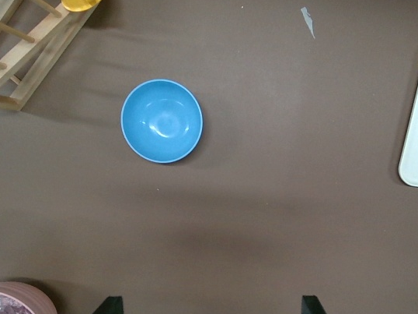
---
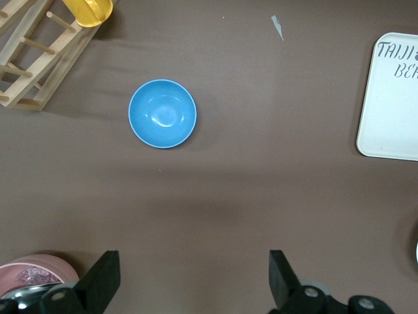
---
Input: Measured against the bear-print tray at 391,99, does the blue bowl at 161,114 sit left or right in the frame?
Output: left
